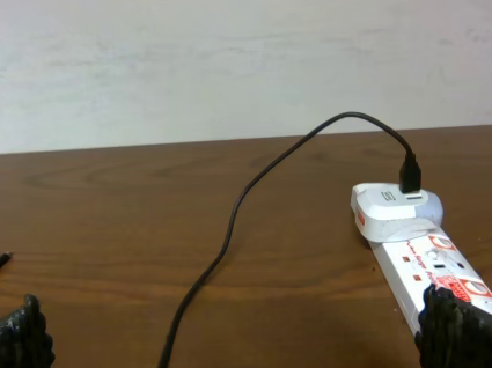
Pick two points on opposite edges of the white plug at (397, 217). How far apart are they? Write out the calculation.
Actual size ≈ 5.3 cm
Opposite edges: (397, 184), (397, 241)
Size in pixels = 241 - 184 = 57 px
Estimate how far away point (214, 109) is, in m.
0.579
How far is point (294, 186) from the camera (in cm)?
47.0
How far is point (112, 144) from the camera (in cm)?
61.9
